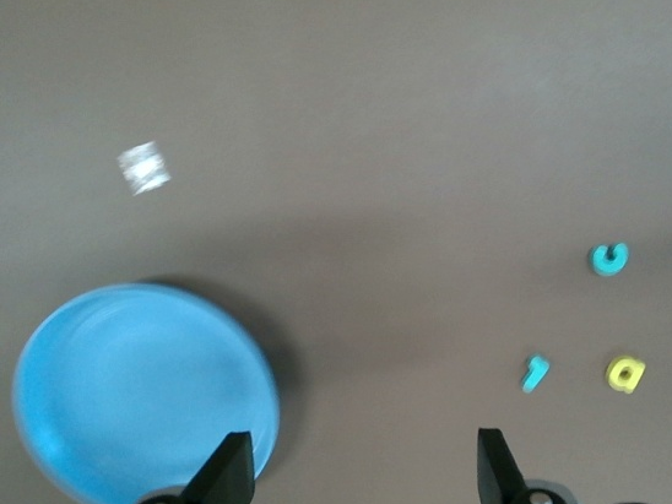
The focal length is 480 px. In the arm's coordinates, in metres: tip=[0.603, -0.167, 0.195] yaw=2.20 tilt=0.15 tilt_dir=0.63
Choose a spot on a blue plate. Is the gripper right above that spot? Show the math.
Blue plate: at (137, 374)
Spot straight below the gripper: (382, 285)
Gap right in the image ≈ -0.195 m
Gap up in the image ≈ -0.068 m
Image right, in the arm's axes = (cos(yaw), sin(yaw)) = (cos(2.20), sin(2.20)) = (-0.589, 0.808)
Image up, in the arm's axes = (-sin(yaw), cos(yaw)) = (-0.808, -0.589)
Move = gap right × image right + gap up × image up = -0.195 × (-0.589, 0.808) + (-0.068) × (-0.808, -0.589) = (0.170, -0.118) m
Goal = tip + move = (0.603, -0.167) + (0.170, -0.118) = (0.773, -0.285) m
Length of the move = √(0.170² + (-0.118)²) = 0.207 m
Lined up (within 0.02 m)? 0.207 ≥ 0.02, so no
